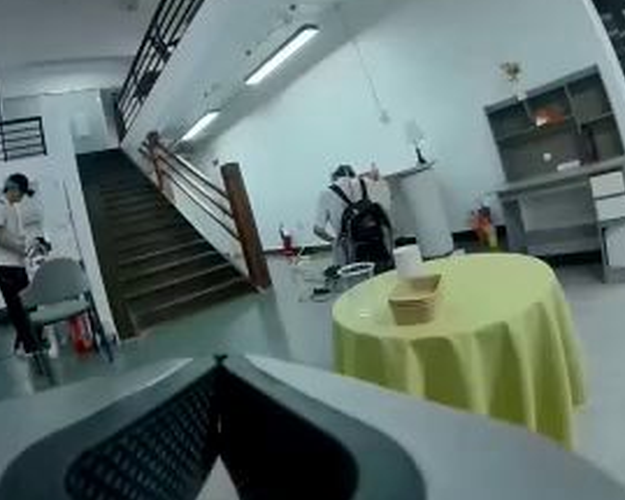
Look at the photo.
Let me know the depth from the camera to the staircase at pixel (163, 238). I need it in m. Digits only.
3.80
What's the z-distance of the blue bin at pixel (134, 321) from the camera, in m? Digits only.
No blue bin visible.
